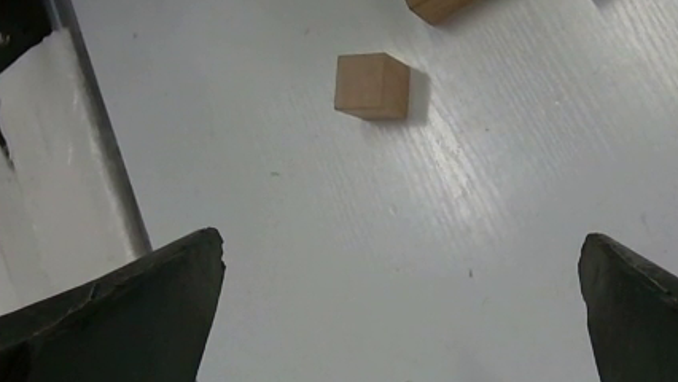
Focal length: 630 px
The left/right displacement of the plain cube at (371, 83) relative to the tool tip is 0.022 m left.
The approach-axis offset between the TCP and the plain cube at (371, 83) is 0.161 m.
